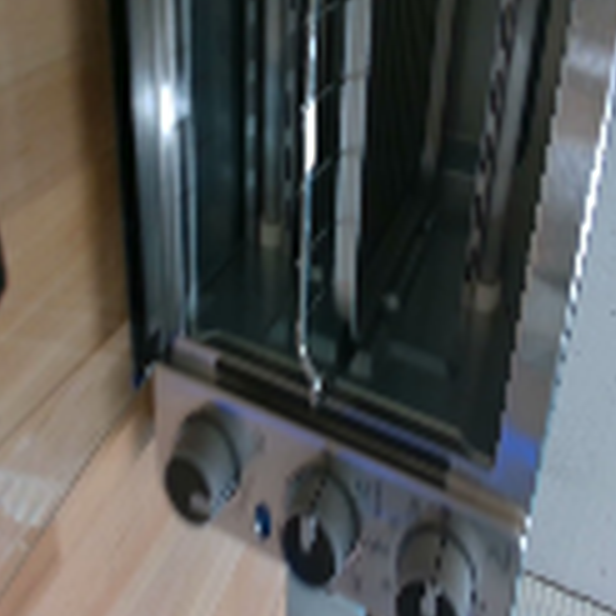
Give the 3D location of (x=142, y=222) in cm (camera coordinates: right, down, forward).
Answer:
(-7.8, -3.0, 29.4)

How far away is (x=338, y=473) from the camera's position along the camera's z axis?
0.976 ft

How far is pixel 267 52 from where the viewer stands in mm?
342

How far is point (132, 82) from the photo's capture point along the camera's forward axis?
0.271 m

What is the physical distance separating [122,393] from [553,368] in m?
0.216

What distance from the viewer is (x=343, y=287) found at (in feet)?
0.970

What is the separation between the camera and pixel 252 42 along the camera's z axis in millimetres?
343

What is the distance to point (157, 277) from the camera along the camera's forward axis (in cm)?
31.1

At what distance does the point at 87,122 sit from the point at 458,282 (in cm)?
21.2

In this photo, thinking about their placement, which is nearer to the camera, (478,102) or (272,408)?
(272,408)

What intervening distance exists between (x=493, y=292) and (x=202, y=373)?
6.45 inches

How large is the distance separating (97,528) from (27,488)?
64 mm

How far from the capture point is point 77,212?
28.3cm

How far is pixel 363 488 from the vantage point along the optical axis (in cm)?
29.4

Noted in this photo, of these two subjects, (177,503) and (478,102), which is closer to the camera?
(177,503)

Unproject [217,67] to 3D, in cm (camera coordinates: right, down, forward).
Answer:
(-4.7, -9.4, 32.3)

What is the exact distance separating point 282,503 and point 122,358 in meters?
0.103

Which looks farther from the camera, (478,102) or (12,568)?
(478,102)

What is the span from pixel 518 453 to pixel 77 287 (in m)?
0.205

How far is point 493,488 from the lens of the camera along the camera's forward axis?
0.271 meters

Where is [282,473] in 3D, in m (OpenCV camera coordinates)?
(-0.013, 0.062, 0.311)
